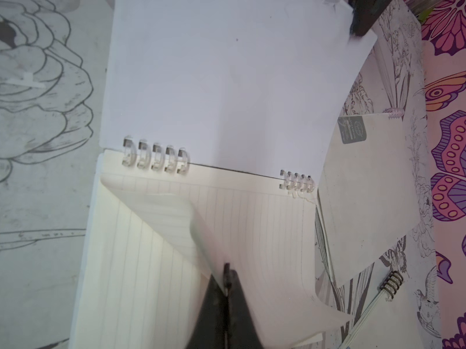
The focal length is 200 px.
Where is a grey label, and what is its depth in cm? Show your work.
Location: (351, 124)
Edges: (349, 116), (354, 142)
Size in pixels = sqrt((354 - 349)**2 + (142 - 116)**2) = 26 px
Real size ~ 3.5 cm
Distance = focal length * real size / size in pixels = 200 * 3.5 / 26 = 26.9 cm
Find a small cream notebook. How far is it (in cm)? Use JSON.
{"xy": [248, 223], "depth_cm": 17.7}
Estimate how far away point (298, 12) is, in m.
0.153
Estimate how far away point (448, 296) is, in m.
0.367
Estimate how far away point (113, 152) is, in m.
0.136
